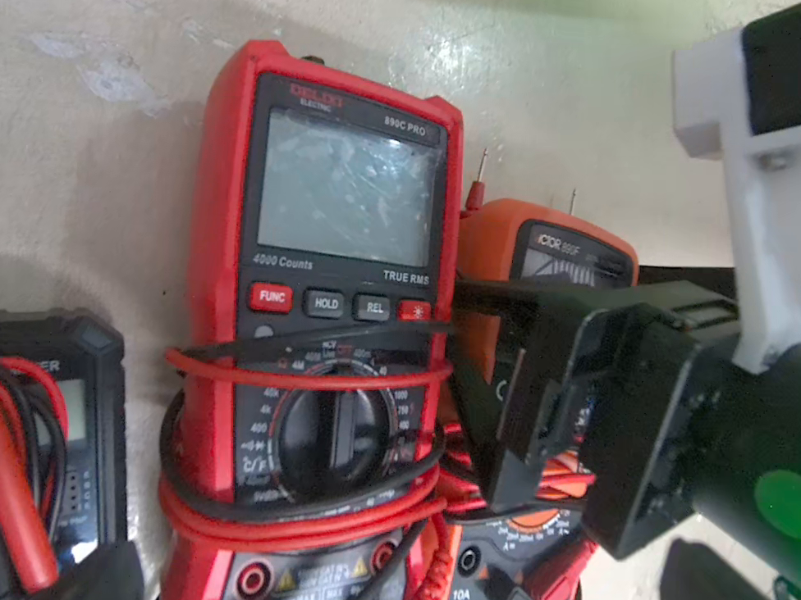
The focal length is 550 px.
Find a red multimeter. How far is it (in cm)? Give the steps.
Location: (328, 182)
Endpoints: (186, 383), (435, 400)
Span in pixels = √((435 - 186)² + (400 - 383)²) = 250 px
Real span ≈ 7.3 cm
Depth = focal length · real span / span in pixels = 550 · 7.3 / 250 = 16.1 cm
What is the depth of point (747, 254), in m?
0.144
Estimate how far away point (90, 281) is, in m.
0.171
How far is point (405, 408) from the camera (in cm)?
16.9
